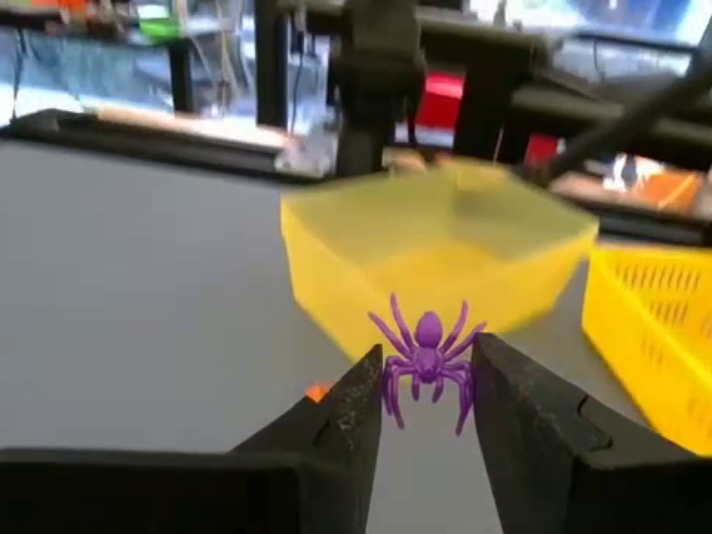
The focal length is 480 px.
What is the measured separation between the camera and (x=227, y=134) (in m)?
0.571

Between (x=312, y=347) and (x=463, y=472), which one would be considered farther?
(x=312, y=347)

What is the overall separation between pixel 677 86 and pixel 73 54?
138.67 inches

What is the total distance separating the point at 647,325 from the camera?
9.92 inches

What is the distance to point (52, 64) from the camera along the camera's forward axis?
121.04 inches

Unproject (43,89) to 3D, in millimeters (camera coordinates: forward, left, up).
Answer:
(3165, 2030, 1154)

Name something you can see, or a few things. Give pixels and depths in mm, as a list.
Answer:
- small purple spider [426, 353]: 106 mm

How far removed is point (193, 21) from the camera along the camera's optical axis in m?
1.950

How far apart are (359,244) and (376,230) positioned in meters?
0.017

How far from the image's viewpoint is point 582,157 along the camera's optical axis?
1.377ft

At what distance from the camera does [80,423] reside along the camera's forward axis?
0.228 meters

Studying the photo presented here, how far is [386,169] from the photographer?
47.5cm

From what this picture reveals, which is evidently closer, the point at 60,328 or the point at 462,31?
the point at 60,328

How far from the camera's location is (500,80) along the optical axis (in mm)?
737

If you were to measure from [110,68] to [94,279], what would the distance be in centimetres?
323.5

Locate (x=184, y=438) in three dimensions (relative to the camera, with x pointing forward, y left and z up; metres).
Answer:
(0.227, 0.081, -0.081)

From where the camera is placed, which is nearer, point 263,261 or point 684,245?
point 263,261

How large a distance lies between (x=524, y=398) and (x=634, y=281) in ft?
0.978
